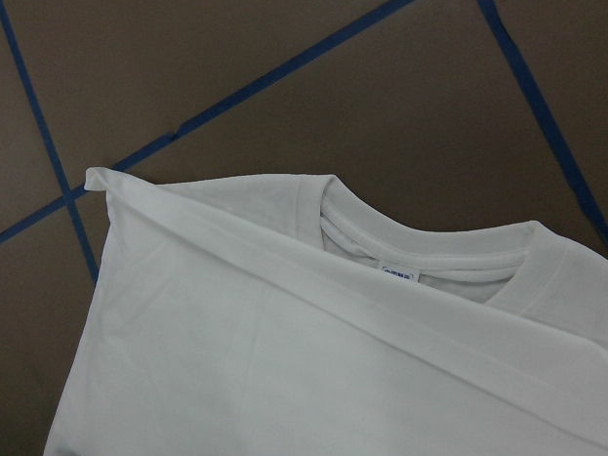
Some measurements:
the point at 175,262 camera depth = 0.38 m
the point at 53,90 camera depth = 0.43 m
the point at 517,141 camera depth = 0.31 m
